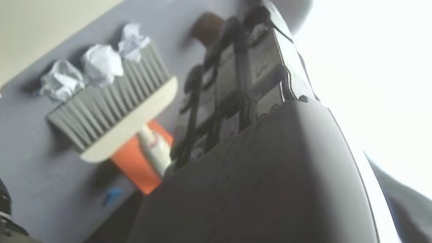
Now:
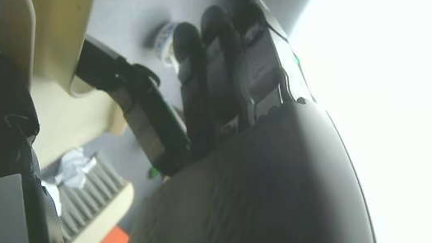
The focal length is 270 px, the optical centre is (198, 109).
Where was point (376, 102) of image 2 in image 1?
[416, 11]
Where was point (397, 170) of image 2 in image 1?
[430, 88]
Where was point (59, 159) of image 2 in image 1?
[121, 28]
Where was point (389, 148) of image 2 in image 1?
[425, 63]
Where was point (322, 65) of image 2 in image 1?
out of view
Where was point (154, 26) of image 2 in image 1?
out of view
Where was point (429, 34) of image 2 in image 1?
out of view
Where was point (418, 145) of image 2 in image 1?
out of view
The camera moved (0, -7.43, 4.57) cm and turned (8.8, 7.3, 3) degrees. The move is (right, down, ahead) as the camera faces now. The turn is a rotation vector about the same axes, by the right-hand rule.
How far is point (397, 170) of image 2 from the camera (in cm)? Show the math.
Same point in image 1: (430, 88)
Lens distortion: small
Corrected for the turn = (430, 88) rotated by (-8.8, -7.3, -3) degrees = (375, 119)
Parallax in y = 119 − 170 = -51 px
Pixels from centre = 119 − 109 = 10 px
Depth = (focal length × move down − pixels from centre × move ahead) ÷ parallax = (270 × (-7.43) − 10 × 4.57) ÷ (-51) = (-2006.1 − 45.7) ÷ (-51) = -2051.8 ÷ (-51) = 40.2 cm
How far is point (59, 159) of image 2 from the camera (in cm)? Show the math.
Same point in image 1: (121, 28)
Lens distortion: small
Corrected for the turn = (121, 28) rotated by (-8.8, -7.3, -3) degrees = (82, 74)
Parallax in y = 74 − 159 = -85 px
Pixels from centre = 74 − 109 = -35 px
Depth = (focal length × move down − pixels from centre × move ahead) ÷ parallax = (270 × (-7.43) − (-35) × 4.57) ÷ (-85) = (-2006.1 − (-159.95)) ÷ (-85) = -1846.15 ÷ (-85) = 21.7 cm
